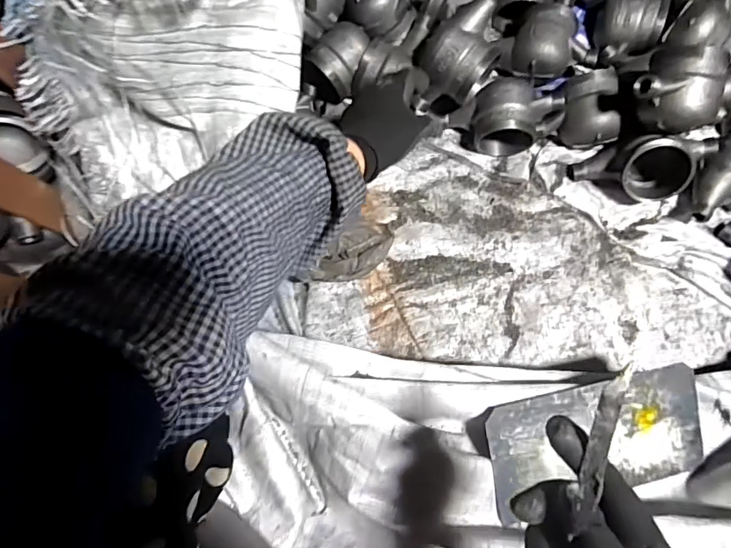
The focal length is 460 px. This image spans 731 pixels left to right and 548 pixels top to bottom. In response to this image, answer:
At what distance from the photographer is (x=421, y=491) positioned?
45.6cm

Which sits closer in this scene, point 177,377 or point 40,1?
point 177,377

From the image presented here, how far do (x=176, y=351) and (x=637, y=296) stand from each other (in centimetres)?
62.4

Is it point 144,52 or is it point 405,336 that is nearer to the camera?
point 144,52

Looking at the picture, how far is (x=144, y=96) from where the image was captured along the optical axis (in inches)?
15.65

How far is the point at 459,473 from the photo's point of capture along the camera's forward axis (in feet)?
1.489

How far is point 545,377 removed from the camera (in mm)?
529

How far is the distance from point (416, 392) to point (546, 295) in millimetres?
270

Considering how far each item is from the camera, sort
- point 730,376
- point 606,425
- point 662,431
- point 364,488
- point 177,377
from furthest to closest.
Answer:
1. point 730,376
2. point 662,431
3. point 364,488
4. point 606,425
5. point 177,377

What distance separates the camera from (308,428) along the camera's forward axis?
0.494 meters

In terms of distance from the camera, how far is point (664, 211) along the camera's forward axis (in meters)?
0.646

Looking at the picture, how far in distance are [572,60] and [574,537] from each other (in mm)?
595

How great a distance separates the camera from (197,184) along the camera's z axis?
0.953 feet

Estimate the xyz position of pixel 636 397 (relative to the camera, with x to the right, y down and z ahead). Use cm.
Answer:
(28.3, 12.9, 49.0)

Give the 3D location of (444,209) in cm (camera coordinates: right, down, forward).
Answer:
(11.1, -9.1, 65.8)

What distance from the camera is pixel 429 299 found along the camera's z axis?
0.637 metres

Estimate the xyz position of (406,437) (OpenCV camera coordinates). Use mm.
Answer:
(39, 157, 444)

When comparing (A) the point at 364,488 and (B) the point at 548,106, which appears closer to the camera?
(A) the point at 364,488

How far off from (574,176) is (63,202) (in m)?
0.624

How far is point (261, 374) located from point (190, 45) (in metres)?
0.314

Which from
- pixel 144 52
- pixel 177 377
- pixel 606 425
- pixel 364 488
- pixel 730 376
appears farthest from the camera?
pixel 730 376

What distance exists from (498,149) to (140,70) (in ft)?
1.514

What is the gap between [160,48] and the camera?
0.362m
